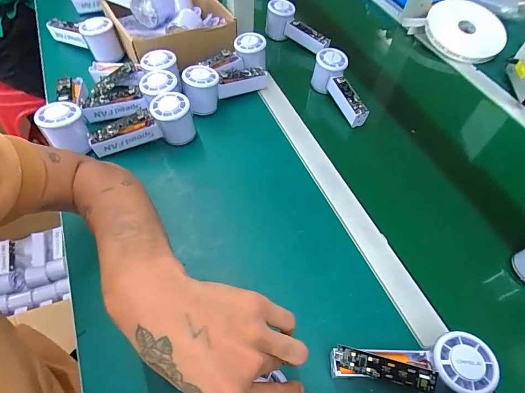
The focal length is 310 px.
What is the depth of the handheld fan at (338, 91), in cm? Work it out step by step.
Edges: (322, 48), (353, 128)
True size ≈ 15.4 cm
Apparent size = sqrt((353 - 322)^2 + (128 - 48)^2) = 86 px
Depth = focal length * true size / apparent size = 310 * 15.4 / 86 = 55.5 cm
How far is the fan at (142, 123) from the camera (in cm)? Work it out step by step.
Edges: (88, 140), (195, 124)
True size ≈ 16.0 cm
Apparent size = sqrt((195 - 88)^2 + (140 - 124)^2) = 108 px
Depth = focal length * true size / apparent size = 310 * 16.0 / 108 = 45.9 cm
